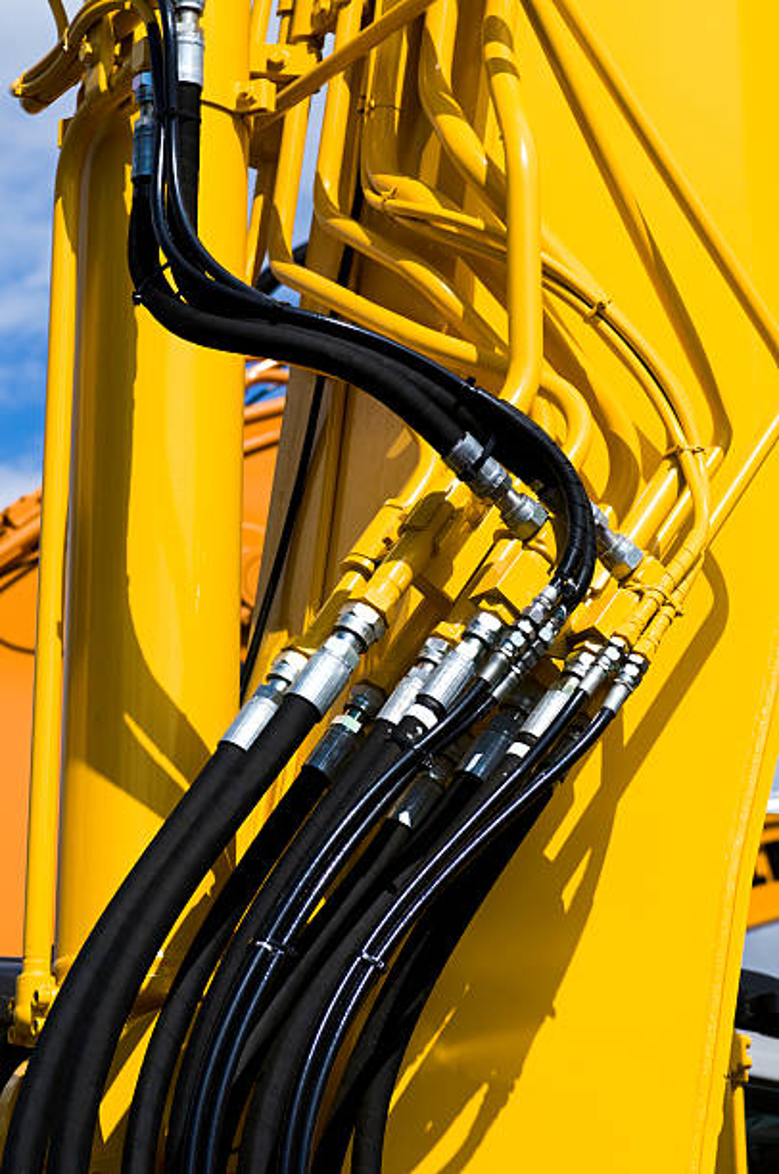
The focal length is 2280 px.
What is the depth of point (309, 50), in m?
2.48
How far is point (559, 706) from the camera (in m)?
2.17
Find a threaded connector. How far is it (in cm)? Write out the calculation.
Pixel: (265, 701)
Edge pixels: (235, 745), (298, 653)
Apparent size = sqrt((298 - 235)**2 + (745 - 653)**2) = 112 px
Actual size ~ 10.4 cm
Distance from the camera = focal length * actual size / apparent size = 2280 * 10.4 / 112 = 211.7 cm
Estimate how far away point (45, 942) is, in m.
2.30
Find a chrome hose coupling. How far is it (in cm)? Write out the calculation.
Pixel: (455, 668)
Edge pixels: (419, 720), (495, 616)
Apparent size = sqrt((495 - 419)**2 + (720 - 616)**2) = 129 px
Actual size ~ 12.1 cm
Distance from the camera = focal length * actual size / apparent size = 2280 * 12.1 / 129 = 213.9 cm
